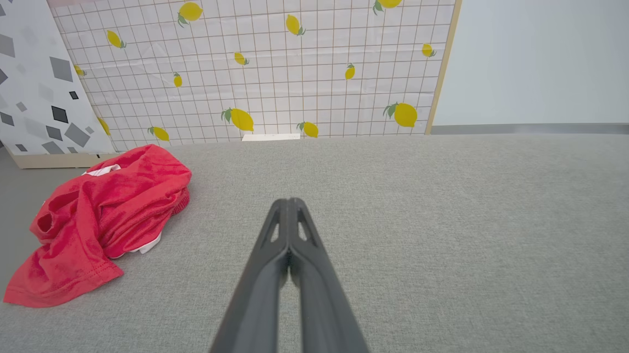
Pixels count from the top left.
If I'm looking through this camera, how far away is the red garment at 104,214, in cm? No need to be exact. 28 centimeters
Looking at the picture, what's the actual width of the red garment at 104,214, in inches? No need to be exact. 4 inches
